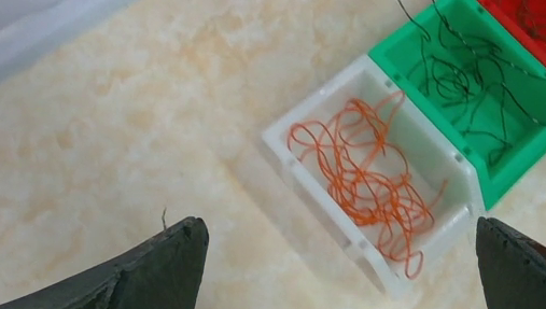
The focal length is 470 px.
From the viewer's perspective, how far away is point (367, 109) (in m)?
0.433

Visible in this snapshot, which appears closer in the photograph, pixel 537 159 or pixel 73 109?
pixel 537 159

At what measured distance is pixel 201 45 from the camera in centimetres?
50.8

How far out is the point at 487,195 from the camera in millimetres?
398

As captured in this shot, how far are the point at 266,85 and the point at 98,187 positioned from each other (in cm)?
19.0

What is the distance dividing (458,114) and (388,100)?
10.9 centimetres

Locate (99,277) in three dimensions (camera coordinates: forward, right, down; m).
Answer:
(0.101, -0.035, 0.025)

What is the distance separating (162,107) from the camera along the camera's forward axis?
48.9 centimetres

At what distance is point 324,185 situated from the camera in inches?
17.17

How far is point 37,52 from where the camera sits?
51.3cm

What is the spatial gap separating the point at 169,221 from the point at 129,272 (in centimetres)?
36.1

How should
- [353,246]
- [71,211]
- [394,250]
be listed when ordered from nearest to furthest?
[353,246]
[394,250]
[71,211]

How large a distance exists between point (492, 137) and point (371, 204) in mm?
149

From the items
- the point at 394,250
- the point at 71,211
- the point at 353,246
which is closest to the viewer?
the point at 353,246

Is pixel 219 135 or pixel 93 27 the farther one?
pixel 93 27

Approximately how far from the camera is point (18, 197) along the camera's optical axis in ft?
1.537

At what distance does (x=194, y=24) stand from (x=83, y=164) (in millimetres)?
182

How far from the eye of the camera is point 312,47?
1.646ft

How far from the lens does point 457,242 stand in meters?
0.433

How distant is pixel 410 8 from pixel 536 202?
25.3cm

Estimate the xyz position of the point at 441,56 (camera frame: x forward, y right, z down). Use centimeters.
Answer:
(47.4, 17.8, -10.4)

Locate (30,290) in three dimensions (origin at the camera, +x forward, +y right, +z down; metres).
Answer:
(0.443, -0.213, 0.121)

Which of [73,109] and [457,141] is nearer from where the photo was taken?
[457,141]
